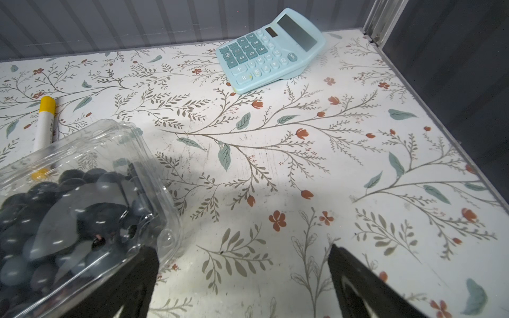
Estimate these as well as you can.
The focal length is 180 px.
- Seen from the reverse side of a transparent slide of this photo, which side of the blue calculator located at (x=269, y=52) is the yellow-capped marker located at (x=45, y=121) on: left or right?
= right
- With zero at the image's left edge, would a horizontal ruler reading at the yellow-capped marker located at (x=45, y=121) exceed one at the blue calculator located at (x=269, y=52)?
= no
